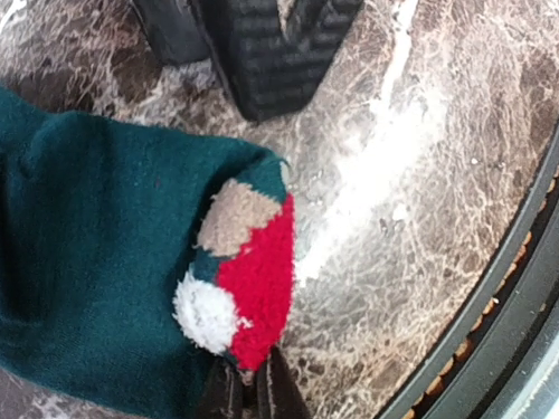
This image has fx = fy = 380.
Looking at this photo, which side of the white pom-pom holds the dark green cloth sock at <45, 228>, left or right?
=> left
Which side of the dark green cloth sock at <45, 228> would you tap to send it away from the middle of the picture, right or left?
=> right
If you spun the picture half a turn, which of the white pom-pom or the dark green cloth sock at <45, 228> would sit lower in the frame?
=> the dark green cloth sock
